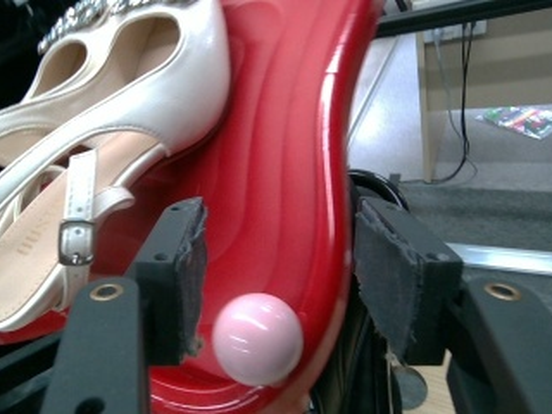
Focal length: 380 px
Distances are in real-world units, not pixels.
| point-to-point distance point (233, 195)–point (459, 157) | 1.8 m |
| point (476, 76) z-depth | 1.4 m |
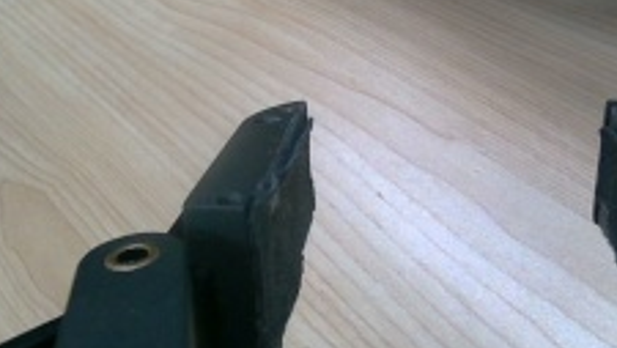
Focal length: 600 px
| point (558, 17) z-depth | 0.2 m |
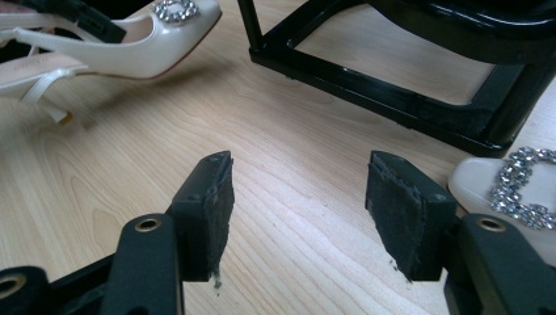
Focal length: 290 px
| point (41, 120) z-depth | 0.4 m |
